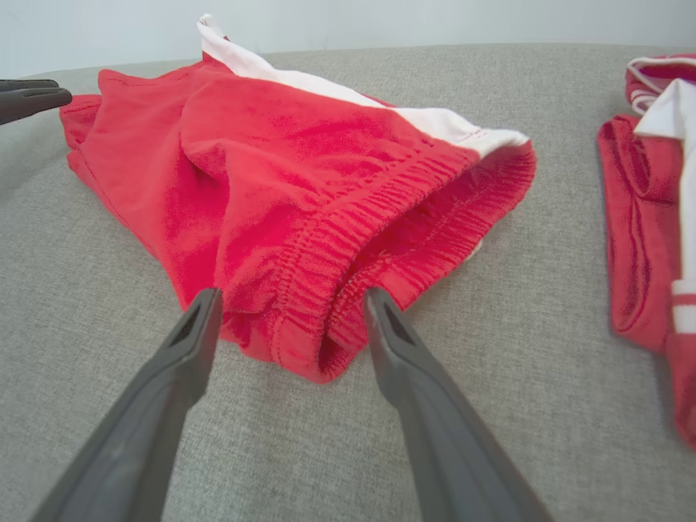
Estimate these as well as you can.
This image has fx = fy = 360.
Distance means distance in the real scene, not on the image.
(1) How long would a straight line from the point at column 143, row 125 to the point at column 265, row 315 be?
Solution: 165 millimeters
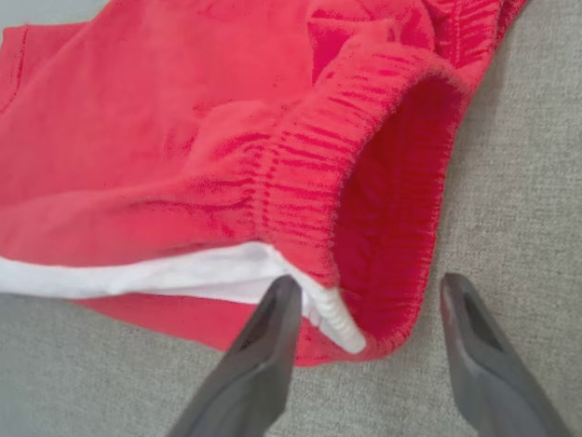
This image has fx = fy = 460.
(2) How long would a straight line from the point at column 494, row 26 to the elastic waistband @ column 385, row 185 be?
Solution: 58 millimeters
